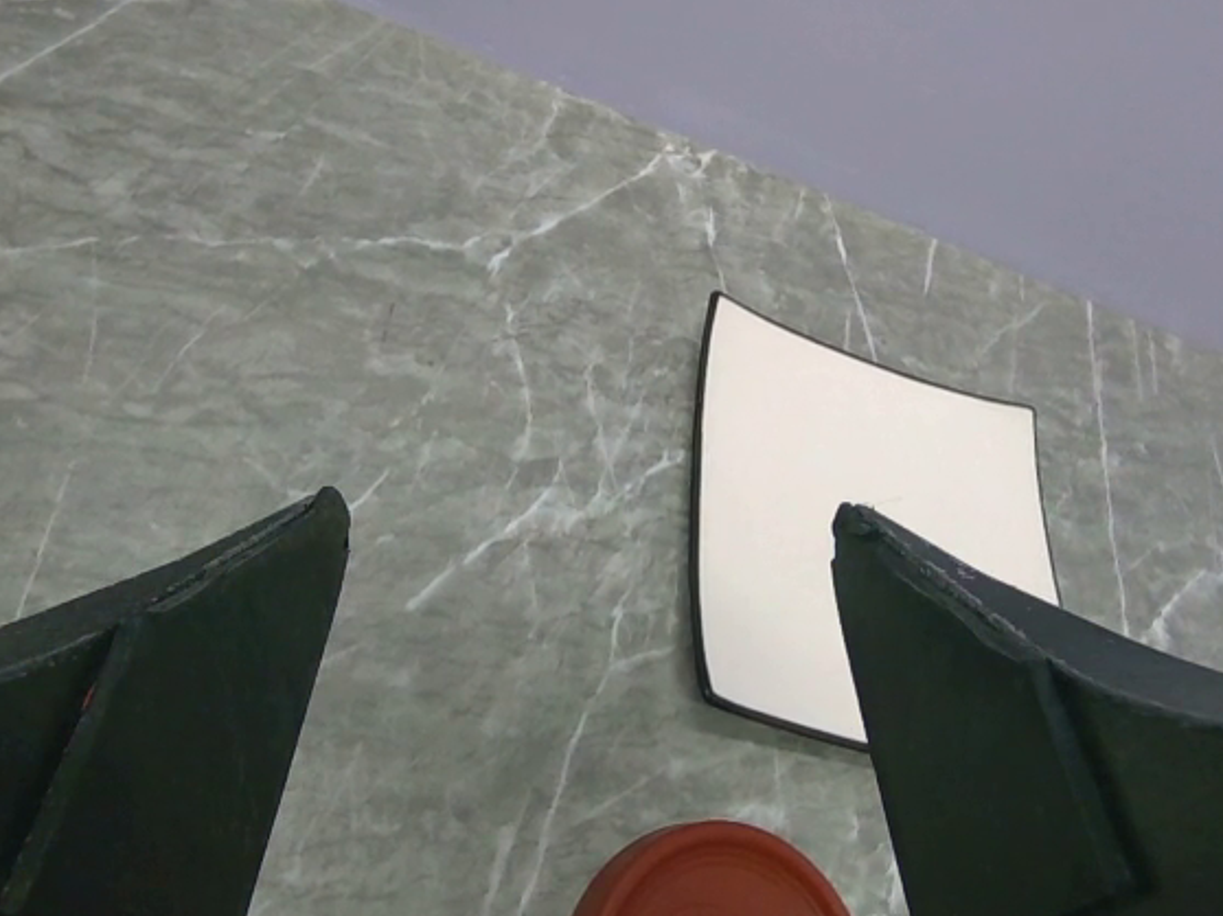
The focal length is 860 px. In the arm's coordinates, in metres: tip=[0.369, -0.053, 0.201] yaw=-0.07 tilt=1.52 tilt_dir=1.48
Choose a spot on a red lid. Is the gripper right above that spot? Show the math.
Red lid: at (717, 879)
Spot straight below the gripper: (374, 770)
Gap right in the picture ≈ 0.122 m
Gap up in the picture ≈ -0.026 m
Picture right, in the arm's axes = (cos(yaw), sin(yaw)) = (cos(-0.07), sin(-0.07)) = (0.998, -0.070)
Picture up, in the arm's axes = (-sin(yaw), cos(yaw)) = (0.070, 0.998)
Move = gap right × picture right + gap up × picture up = 0.122 × (0.998, -0.070) + (-0.026) × (0.070, 0.998) = (0.120, -0.034) m
Target = tip + move = (0.369, -0.053) + (0.120, -0.034) = (0.489, -0.087) m
Distance to move = √(0.120² + (-0.034)²) = 0.125 m
Lined up (within 0.02 m)? 0.125 ≥ 0.02, so no
